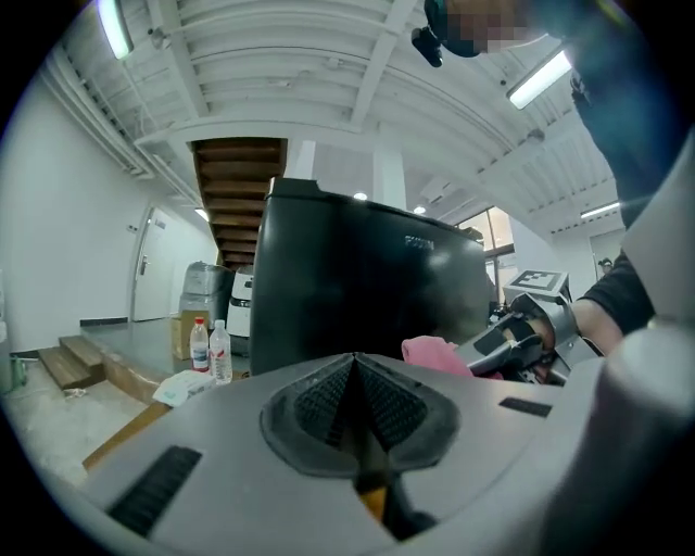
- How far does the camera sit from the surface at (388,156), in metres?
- About 1.37 m.
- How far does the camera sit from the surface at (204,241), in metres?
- About 3.29 m.
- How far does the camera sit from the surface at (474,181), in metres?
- About 1.79 m.
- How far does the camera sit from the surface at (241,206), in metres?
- About 2.06 m.
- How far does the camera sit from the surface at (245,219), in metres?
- About 2.27 m.
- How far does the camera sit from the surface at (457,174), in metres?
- About 1.71 m.
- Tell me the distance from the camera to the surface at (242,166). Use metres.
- About 1.69 m.
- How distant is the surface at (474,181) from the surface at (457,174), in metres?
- About 0.34 m.
